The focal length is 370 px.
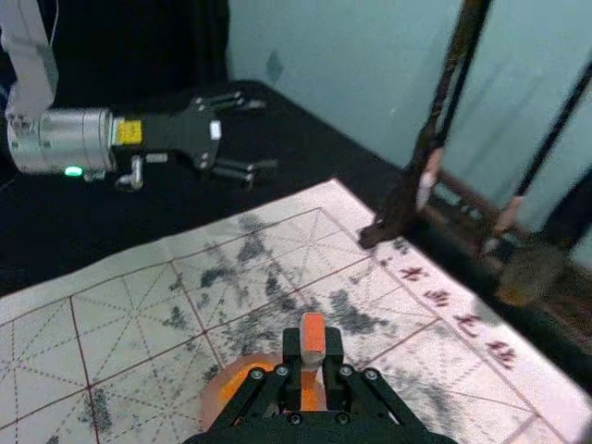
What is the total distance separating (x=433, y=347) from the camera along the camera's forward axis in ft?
1.055

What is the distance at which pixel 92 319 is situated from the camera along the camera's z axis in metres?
0.332

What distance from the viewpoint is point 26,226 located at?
1.371 feet

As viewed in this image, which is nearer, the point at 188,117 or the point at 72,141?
the point at 72,141

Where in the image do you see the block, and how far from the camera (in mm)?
[314, 334], 144 mm

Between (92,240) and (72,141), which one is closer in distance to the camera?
(72,141)

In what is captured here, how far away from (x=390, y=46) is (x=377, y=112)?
0.093 metres

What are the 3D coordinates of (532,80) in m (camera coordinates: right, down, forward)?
(0.239, -0.142, 0.361)

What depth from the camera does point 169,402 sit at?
0.281 meters

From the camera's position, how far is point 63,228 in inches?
16.42

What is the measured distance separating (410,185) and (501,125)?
5.20 inches

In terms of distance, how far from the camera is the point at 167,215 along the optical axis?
1.461 ft

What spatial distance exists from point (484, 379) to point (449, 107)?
0.229 metres

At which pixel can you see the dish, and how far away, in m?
[217, 394], 0.274 m

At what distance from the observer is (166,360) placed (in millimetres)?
307

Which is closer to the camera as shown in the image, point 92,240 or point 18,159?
point 18,159

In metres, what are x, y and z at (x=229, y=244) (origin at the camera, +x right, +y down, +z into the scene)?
(-0.073, 0.026, 0.415)

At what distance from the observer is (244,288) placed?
368 millimetres

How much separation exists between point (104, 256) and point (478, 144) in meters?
0.445
